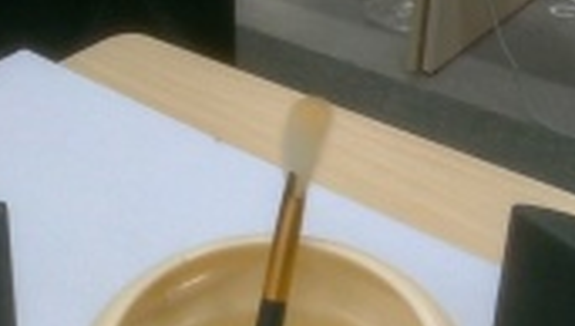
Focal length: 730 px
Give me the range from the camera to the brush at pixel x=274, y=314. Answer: 7.9 inches
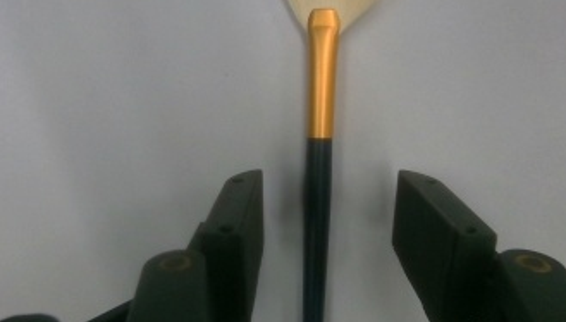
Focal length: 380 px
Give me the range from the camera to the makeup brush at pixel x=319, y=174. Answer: 4.4 inches
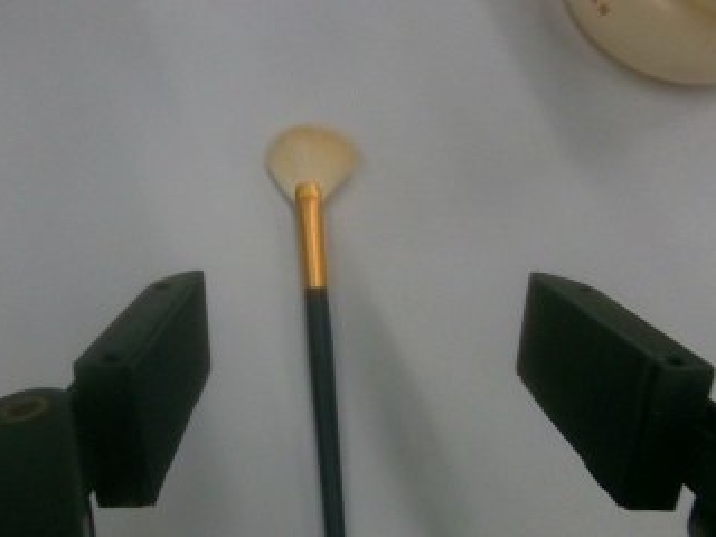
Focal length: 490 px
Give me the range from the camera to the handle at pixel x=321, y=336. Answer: 6.2 inches
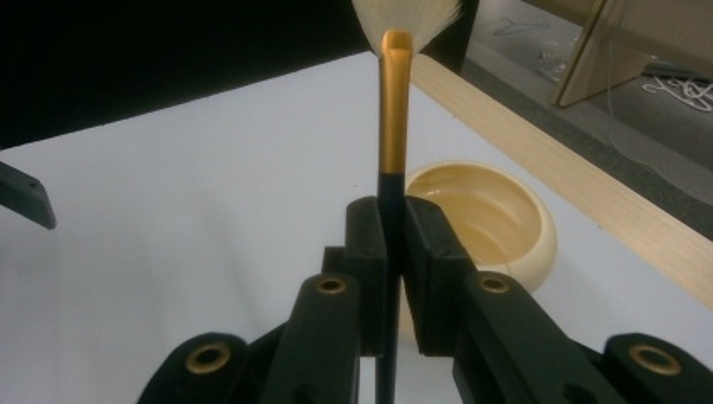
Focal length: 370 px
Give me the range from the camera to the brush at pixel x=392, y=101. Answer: 3.0 inches
